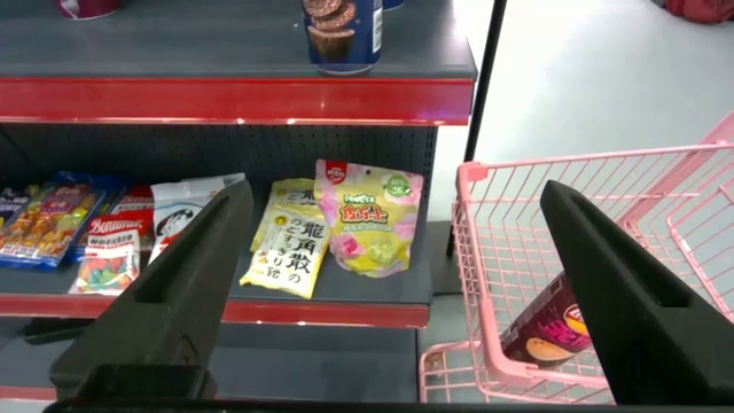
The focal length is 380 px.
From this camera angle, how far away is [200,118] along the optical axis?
0.343m

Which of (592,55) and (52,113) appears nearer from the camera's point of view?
(52,113)

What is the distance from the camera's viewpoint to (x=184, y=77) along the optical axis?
0.337 m

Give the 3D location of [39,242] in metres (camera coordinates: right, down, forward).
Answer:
(-0.612, 0.063, 0.704)

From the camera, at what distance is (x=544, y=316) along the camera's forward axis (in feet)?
1.238

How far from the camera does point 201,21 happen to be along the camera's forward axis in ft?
1.419

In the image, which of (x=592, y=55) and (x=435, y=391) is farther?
(x=592, y=55)

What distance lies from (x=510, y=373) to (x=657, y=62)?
2711 millimetres

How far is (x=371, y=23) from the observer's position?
0.988 feet

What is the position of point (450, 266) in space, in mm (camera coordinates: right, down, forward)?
(278, 190, 1232)

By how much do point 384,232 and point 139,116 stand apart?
0.377m

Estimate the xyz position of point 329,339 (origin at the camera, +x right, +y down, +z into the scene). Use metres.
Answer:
(-0.095, 0.348, 1.006)

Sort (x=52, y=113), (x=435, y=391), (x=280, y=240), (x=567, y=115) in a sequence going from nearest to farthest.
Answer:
(x=52, y=113) → (x=280, y=240) → (x=435, y=391) → (x=567, y=115)

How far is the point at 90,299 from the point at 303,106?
598 millimetres

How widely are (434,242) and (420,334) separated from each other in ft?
1.216

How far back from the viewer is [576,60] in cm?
226.8

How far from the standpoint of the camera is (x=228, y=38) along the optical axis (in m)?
0.391

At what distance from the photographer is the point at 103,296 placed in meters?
0.660

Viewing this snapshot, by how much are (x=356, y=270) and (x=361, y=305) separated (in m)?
0.064

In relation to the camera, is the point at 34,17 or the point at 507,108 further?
the point at 507,108

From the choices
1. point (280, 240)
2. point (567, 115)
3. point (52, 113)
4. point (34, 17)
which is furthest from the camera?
point (567, 115)

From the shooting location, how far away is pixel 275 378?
37.46 inches

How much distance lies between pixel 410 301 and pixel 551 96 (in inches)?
73.91
